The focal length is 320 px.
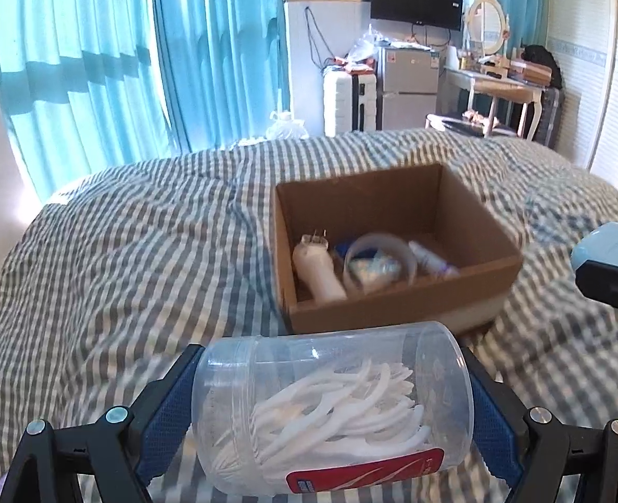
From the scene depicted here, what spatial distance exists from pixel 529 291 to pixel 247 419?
35.7 cm

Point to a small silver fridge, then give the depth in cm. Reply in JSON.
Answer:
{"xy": [405, 85], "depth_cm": 177.6}

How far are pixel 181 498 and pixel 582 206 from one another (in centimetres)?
65.2

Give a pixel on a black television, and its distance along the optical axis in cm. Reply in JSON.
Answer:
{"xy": [416, 0], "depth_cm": 164.0}

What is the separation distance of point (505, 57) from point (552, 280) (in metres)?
2.58

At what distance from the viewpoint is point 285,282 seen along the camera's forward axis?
0.893 feet

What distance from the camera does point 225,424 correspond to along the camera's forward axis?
0.276 ft

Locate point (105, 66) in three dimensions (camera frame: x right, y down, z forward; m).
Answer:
(-0.962, -0.868, 1.094)

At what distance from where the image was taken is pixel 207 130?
222.1 centimetres

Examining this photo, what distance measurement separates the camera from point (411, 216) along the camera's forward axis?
0.42m

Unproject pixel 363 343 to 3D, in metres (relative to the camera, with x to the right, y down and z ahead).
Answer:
(0.018, 0.030, 0.101)

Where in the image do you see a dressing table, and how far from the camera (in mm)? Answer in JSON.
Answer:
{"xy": [502, 87], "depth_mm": 1235}

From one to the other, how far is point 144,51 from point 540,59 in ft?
9.68

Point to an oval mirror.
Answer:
[486,23]

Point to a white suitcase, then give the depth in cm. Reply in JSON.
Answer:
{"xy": [344, 103], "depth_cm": 178.9}

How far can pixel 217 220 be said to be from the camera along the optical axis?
0.47 metres

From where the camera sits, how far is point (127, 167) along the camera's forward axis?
659 mm

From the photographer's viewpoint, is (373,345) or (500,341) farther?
(500,341)

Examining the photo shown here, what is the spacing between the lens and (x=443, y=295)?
0.24 metres

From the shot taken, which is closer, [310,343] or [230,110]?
[310,343]

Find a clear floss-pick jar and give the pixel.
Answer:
[335,408]

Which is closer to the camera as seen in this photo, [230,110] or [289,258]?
[289,258]

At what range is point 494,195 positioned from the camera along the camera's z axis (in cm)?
48.8
